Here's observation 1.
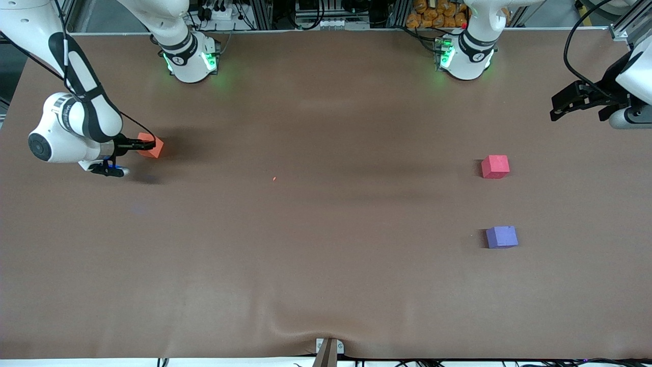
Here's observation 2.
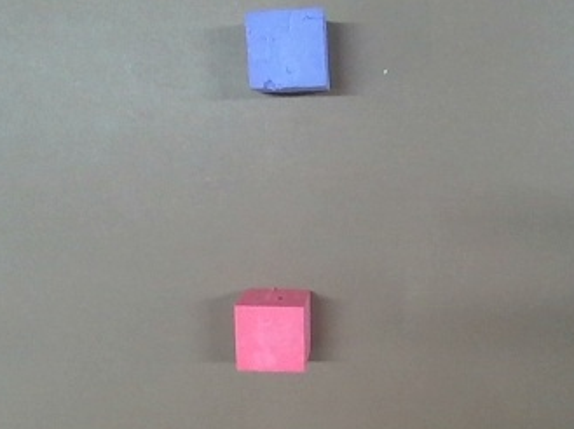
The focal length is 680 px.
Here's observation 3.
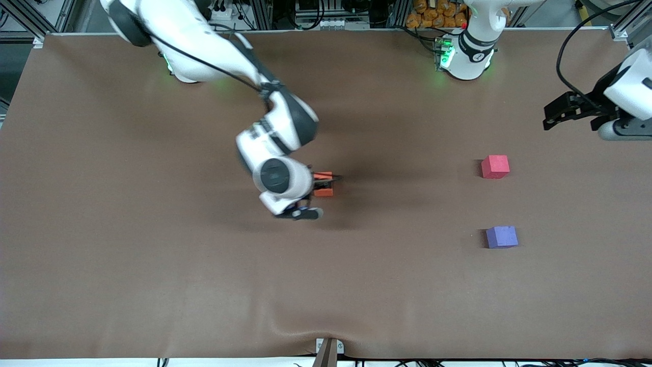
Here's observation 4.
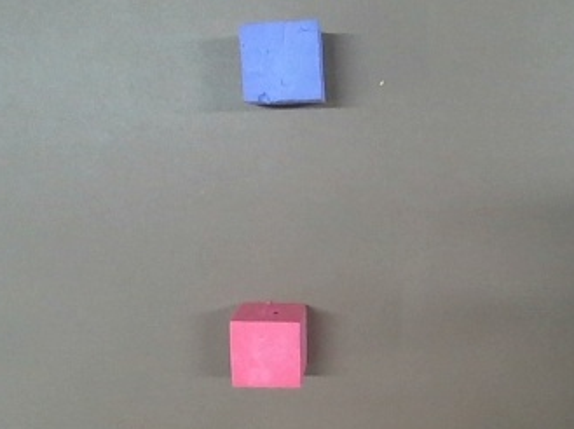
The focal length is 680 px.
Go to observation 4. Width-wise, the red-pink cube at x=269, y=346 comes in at 0.07 metres.
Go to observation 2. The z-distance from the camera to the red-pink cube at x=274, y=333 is 0.58 metres.
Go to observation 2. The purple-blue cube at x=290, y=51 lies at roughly 0.53 metres from the camera.
